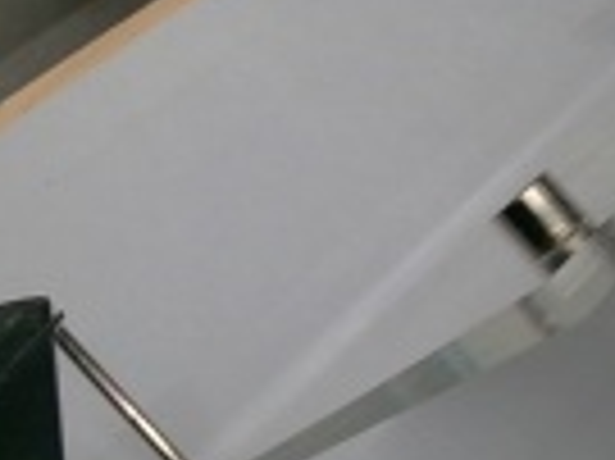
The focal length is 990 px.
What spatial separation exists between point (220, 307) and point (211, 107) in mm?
131

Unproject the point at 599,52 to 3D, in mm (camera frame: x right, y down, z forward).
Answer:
(131, -79, 451)

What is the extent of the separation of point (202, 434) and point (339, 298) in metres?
0.07

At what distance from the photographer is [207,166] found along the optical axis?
1.434 feet

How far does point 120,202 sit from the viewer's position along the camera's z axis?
429 millimetres

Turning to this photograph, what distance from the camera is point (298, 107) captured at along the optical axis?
0.46 m

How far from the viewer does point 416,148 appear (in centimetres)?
42.3

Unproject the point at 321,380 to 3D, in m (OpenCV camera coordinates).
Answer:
(0.005, 0.052, 0.340)

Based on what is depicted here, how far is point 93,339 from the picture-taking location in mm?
373

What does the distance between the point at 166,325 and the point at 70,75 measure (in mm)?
226

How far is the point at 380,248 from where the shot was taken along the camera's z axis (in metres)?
0.38

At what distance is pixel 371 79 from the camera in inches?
18.26

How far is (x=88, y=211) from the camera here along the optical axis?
1.403 ft

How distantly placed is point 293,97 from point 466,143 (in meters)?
0.09

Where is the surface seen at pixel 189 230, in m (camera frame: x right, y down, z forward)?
(-0.049, 0.001, 0.409)

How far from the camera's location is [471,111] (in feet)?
1.42

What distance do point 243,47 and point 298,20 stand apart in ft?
0.11
